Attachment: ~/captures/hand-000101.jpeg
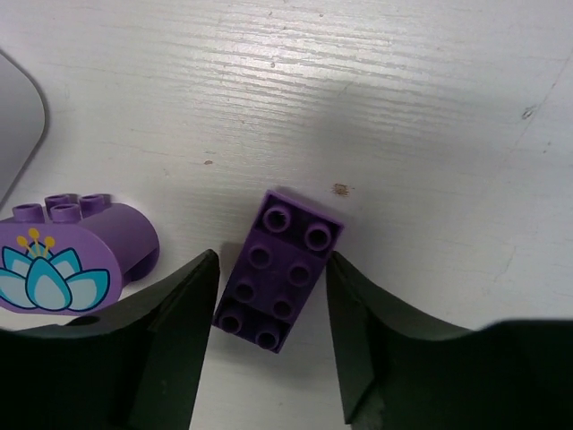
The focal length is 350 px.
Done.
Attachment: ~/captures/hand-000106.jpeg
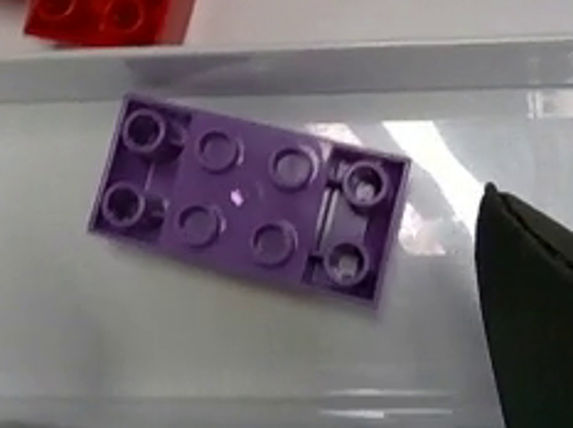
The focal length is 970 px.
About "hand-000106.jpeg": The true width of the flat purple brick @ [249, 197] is 3.2 cm.
